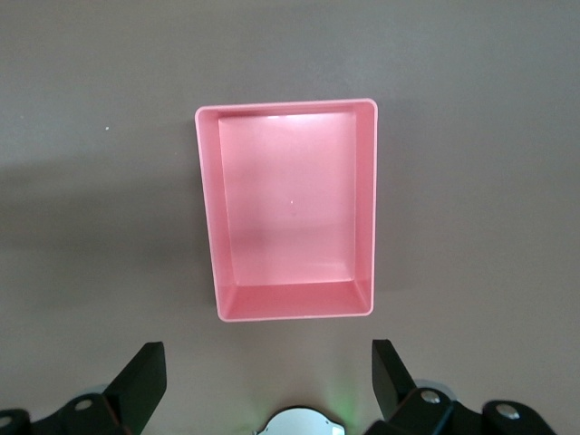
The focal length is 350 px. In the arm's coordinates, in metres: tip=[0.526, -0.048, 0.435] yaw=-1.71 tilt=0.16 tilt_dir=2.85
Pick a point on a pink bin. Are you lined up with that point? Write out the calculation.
Pink bin: at (288, 168)
Spot straight below the gripper: (288, 184)
Gap right in the picture ~ 0.000 m
Gap up in the picture ~ 0.027 m
Picture right, in the arm's axes = (cos(yaw), sin(yaw)) = (cos(-1.71), sin(-1.71)) = (-0.139, -0.990)
Picture up, in the arm's axes = (-sin(yaw), cos(yaw)) = (0.990, -0.139)
Move = gap right * picture right + gap up * picture up = 0.000 * (-0.139, -0.990) + 0.027 * (0.990, -0.139) = (0.027, -0.004) m
Target = tip + move = (0.526, -0.048) + (0.027, -0.004) = (0.553, -0.052) m
Distance to move = sqrt(0.027**2 + (-0.004)**2) = 0.027 m
Lined up (within 0.02 m)? 0.027 >= 0.02, so no
